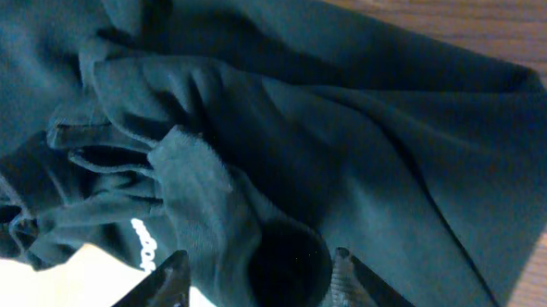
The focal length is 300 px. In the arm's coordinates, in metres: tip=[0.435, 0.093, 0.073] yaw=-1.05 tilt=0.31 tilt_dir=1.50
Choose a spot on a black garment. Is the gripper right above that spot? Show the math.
Black garment: at (267, 124)
Going straight down, the gripper lands at: (268, 252)
Offset right in the picture ≈ -0.008 m
Offset up in the picture ≈ 0.042 m
Picture right, in the arm's axes = (cos(yaw), sin(yaw)) = (cos(-1.05), sin(-1.05)) = (0.498, -0.867)
Picture up, in the arm's axes = (-sin(yaw), cos(yaw)) = (0.867, 0.498)
Move = offset right · picture right + offset up · picture up = -0.008 · (0.498, -0.867) + 0.042 · (0.867, 0.498) = (0.032, 0.028) m
Goal = tip + move = (0.435, 0.093) + (0.032, 0.028) = (0.467, 0.121) m
Length of the move = √(0.032² + 0.028²) = 0.043 m
Lined up (within 0.02 m)? 0.043 ≥ 0.02, so no
